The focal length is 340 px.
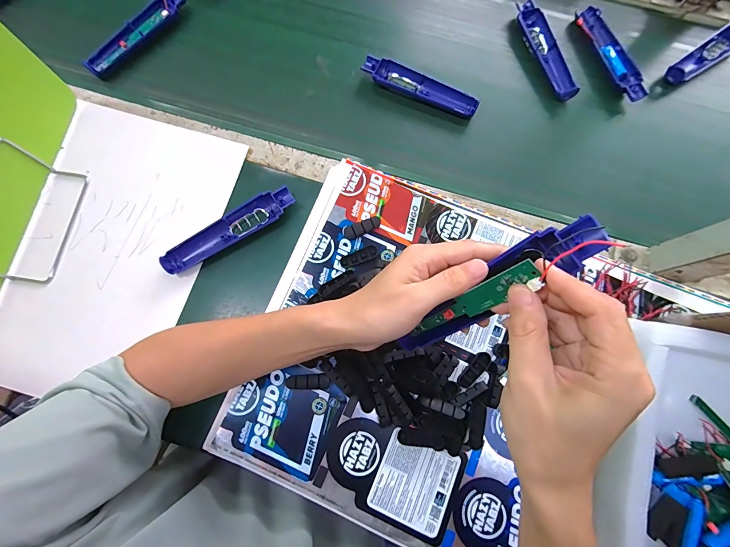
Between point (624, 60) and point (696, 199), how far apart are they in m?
0.226

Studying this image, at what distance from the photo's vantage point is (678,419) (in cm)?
33.5

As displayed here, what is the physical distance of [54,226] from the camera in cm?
42.6

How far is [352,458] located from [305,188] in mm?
327

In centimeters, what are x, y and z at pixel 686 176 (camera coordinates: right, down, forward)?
(43.9, -13.3, 46.9)

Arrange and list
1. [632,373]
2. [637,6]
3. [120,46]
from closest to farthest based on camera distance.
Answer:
[632,373]
[120,46]
[637,6]

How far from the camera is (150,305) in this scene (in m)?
0.407

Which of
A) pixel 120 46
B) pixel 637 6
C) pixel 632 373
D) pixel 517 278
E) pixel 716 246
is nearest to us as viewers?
pixel 632 373

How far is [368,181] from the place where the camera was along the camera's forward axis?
43.5cm

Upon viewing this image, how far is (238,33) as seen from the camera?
515mm

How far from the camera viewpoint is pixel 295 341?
0.279 meters

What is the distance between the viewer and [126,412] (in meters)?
0.284

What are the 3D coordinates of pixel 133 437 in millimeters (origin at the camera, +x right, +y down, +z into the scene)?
(-199, 141, 289)

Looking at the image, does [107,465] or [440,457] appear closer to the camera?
[107,465]

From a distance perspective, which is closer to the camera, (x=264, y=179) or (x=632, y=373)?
(x=632, y=373)

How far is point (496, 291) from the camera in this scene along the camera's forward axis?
23.4cm

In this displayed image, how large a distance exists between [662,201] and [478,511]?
0.459 meters

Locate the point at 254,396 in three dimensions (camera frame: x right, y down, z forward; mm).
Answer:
(-124, 137, 376)

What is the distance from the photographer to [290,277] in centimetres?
41.6

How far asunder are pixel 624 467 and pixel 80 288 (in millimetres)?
611

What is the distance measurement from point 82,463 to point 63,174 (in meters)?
0.379

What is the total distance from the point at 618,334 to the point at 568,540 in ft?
0.416

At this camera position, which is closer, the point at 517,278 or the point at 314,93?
the point at 517,278
